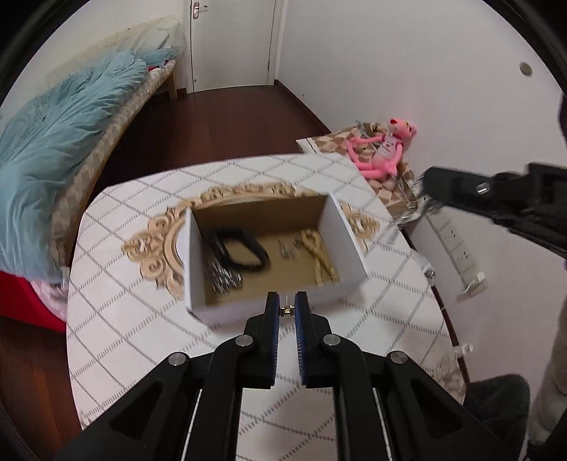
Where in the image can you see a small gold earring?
(286, 310)

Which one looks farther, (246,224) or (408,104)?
(408,104)

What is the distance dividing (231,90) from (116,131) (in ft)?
5.546

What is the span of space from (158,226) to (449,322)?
3.131ft

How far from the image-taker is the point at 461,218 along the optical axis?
1.789ft

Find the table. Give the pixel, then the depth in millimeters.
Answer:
(124,318), 214 millimeters

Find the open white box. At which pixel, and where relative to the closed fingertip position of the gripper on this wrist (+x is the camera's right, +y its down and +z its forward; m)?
(348, 232), offset (0.072, -0.044, 0.108)

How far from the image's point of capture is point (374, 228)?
0.341 meters

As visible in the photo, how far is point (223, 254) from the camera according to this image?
0.253 meters

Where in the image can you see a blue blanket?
[64, 148]

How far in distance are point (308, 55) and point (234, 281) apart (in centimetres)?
169.7

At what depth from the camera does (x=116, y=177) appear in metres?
0.968

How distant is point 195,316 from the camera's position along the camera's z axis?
0.191 meters

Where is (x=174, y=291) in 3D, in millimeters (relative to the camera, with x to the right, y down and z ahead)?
(-141, 64, 248)

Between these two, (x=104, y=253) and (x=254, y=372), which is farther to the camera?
(x=104, y=253)

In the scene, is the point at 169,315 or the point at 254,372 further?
the point at 169,315

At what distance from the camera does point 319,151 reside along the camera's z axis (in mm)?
825

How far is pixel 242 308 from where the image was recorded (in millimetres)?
192

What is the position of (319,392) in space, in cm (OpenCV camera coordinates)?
(3.9, 17.0, 20.1)

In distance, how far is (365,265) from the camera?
21.6cm

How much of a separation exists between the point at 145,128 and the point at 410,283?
187.7 centimetres
